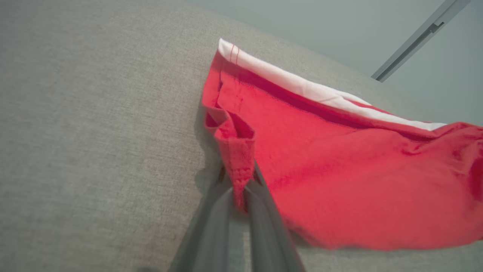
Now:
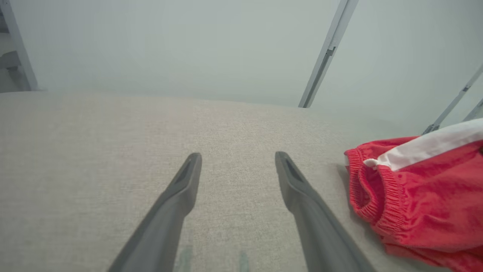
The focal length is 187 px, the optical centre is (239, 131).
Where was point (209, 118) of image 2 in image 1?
[295, 62]
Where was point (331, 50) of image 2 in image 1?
[436, 25]
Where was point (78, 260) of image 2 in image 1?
[142, 206]
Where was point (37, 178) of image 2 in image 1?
[90, 72]
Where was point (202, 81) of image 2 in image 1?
[269, 18]
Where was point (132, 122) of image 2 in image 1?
[207, 37]
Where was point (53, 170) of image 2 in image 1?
[112, 67]
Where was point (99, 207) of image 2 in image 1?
[172, 136]
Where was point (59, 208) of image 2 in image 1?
[118, 122]
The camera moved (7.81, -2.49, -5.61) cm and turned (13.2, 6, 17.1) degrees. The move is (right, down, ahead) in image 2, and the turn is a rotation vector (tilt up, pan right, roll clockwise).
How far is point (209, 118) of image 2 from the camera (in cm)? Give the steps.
In image 1: (295, 62)
Lens distortion: small
With the camera's turn undone = (295, 62) rotated by (-13.2, -6, -17.1) degrees = (257, 99)
Disparity in x = 257 - 209 = 48 px
Pixels from centre = 257 - 239 = 18 px
Depth = (focal length * move right - pixels from centre * move ahead) / disparity = (187 * 7.81 - 18 * (-5.61)) / 48 = (1460.47 - (-100.98)) / 48 = 1561.45 / 48 = 32.5 cm
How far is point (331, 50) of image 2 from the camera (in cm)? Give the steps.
In image 1: (436, 25)
Lens distortion: too large to triangulate
Depth by eye: about 70.9 cm
